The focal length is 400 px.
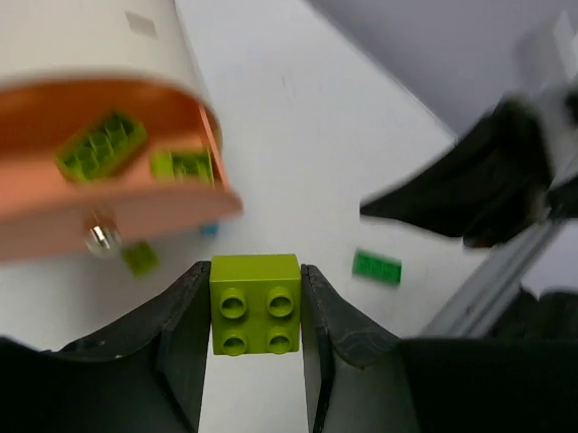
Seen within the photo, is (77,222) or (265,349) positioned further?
(77,222)

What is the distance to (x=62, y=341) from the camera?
404 mm

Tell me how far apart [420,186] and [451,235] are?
5.2 cm

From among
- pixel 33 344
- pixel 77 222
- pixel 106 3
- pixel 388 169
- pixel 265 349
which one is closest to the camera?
pixel 265 349

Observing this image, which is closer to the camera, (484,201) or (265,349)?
(265,349)

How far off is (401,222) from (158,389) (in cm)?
26.6

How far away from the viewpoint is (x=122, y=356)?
61 mm

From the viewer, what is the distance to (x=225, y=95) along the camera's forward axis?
59.6 cm

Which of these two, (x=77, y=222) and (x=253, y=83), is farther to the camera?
(x=253, y=83)

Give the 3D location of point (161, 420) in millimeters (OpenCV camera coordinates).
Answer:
(-25, 40, 76)

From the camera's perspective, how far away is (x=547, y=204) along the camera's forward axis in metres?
0.238

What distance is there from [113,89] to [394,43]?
56.7 cm

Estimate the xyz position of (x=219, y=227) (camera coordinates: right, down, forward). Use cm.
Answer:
(-8.8, 1.4, 50.3)

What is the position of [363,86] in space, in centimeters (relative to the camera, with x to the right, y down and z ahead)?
(12.3, -21.6, 67.3)

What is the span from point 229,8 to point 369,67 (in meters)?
0.259

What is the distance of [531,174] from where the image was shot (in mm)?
236

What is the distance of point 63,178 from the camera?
0.291 m

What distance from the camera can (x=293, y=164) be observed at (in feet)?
1.875

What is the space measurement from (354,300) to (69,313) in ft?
1.090

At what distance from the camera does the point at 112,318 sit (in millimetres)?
426

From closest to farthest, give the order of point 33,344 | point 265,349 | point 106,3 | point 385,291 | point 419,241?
point 265,349, point 106,3, point 33,344, point 385,291, point 419,241

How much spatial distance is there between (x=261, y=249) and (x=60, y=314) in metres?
0.239

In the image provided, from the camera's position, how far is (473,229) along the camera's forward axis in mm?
287
